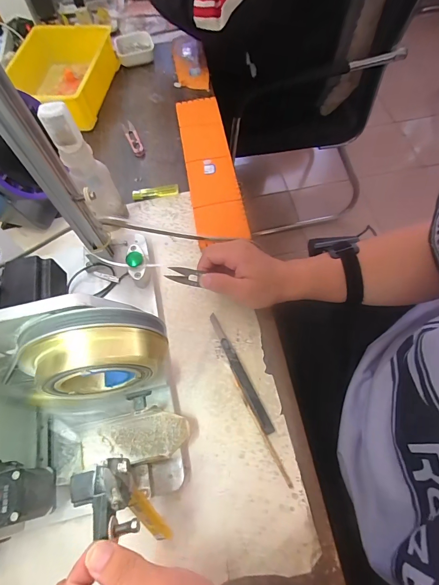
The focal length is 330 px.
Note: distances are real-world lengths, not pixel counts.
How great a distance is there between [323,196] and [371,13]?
0.668m

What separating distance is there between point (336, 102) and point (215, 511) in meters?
1.020

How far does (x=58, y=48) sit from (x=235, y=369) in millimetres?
762

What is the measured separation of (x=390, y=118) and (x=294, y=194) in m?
0.546

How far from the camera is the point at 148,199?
56.3cm

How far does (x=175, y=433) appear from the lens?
37.7cm

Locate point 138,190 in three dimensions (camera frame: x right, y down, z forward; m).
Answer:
(-0.137, -0.174, 0.562)

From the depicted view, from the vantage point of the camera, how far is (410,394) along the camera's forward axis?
35.9cm

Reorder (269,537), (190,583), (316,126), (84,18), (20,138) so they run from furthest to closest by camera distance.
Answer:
(316,126), (84,18), (269,537), (20,138), (190,583)

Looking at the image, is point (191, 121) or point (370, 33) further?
point (370, 33)

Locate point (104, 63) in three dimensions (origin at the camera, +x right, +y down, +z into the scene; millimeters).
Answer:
(-228, -455, 658)

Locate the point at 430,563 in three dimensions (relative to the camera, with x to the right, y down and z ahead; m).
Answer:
(0.188, 0.241, 0.295)

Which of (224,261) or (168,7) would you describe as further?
(168,7)

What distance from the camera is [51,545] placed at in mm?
380

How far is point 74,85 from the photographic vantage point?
2.284ft

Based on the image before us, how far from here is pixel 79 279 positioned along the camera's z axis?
18.89 inches

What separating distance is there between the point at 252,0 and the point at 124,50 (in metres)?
0.303

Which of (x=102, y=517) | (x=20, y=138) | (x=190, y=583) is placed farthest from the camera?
(x=20, y=138)

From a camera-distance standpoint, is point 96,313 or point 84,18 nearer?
point 96,313

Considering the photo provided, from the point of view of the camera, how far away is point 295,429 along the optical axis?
397mm

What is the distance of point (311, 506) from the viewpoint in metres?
0.357

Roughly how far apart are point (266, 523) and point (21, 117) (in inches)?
18.19

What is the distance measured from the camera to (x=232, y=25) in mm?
633
